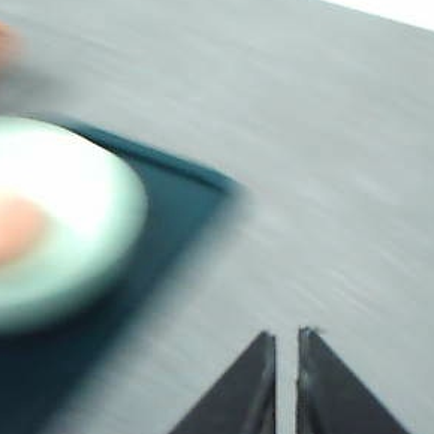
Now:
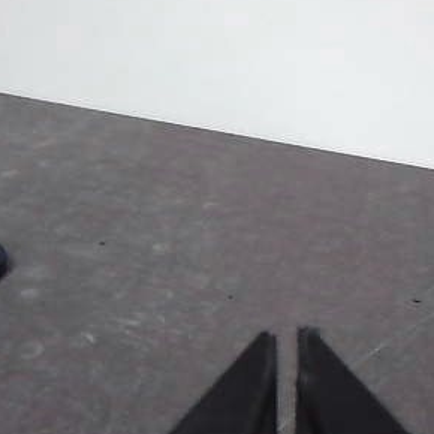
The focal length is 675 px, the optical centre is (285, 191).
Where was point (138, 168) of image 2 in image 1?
[356, 78]
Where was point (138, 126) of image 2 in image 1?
[356, 18]
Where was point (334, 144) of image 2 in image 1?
out of view
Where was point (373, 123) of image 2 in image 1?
out of view
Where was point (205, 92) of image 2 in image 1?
out of view
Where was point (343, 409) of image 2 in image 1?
on the gripper
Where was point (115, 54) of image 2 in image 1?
out of view
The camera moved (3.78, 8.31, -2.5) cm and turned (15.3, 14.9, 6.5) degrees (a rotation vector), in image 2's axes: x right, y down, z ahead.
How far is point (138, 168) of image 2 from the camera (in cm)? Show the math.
Same point in image 1: (356, 78)
Lens distortion: small
Without the rotation = (356, 78) rotated by (-15.3, -14.9, -6.5) degrees = (176, 263)
Shift in y = 263 − 168 = 95 px
Pixels from centre = 263 − 191 = 72 px
Depth = (focal length × move down − pixels from centre × move ahead) ÷ shift = (675 × 8.31 − 72 × (-2.5)) ÷ 95 = (5609.25 − (-180)) ÷ 95 = 5789.25 ÷ 95 = 60.9 cm
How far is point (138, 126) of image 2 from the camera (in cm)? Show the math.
Same point in image 1: (356, 18)
Lens distortion: small
Without the rotation = (356, 18) rotated by (-15.3, -14.9, -6.5) degrees = (170, 205)
Shift in y = 205 − 126 = 79 px
Pixels from centre = 205 − 191 = 14 px
Depth = (focal length × move down − pixels from centre × move ahead) ÷ shift = (675 × 8.31 − 14 × (-2.5)) ÷ 79 = (5609.25 − (-35)) ÷ 79 = 5644.25 ÷ 79 = 71.4 cm
